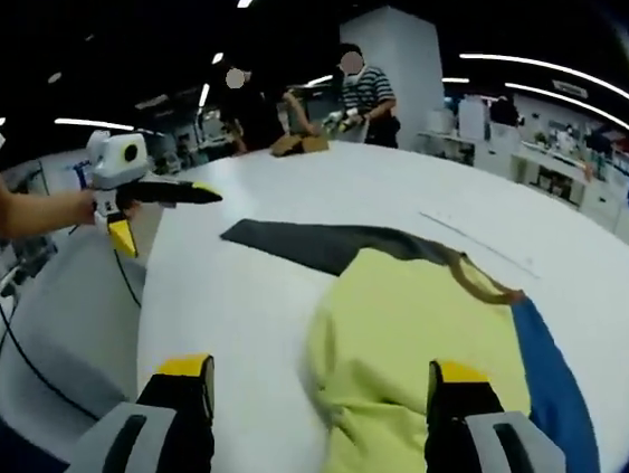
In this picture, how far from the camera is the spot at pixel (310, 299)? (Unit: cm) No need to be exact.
29 centimetres

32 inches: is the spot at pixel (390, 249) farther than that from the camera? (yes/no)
no

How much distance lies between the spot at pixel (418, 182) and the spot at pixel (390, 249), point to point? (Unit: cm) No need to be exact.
37 centimetres

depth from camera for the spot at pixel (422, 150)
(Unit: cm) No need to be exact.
257 centimetres

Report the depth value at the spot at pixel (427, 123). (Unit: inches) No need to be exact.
89 inches

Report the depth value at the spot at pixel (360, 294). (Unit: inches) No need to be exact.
9 inches

